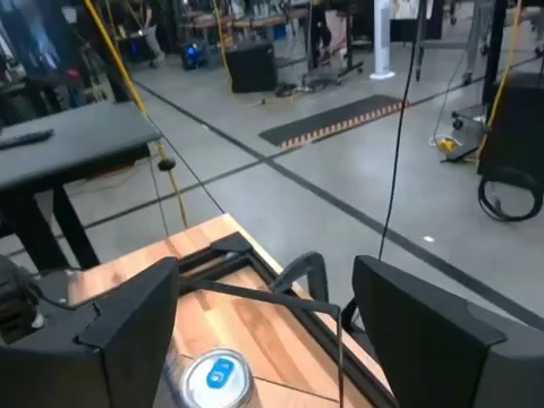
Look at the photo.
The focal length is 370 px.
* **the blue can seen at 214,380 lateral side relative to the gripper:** left
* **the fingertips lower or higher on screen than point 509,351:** higher
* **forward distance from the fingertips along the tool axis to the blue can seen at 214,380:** 107 mm
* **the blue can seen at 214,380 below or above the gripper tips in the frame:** below
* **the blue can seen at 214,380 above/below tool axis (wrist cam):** 155 mm down
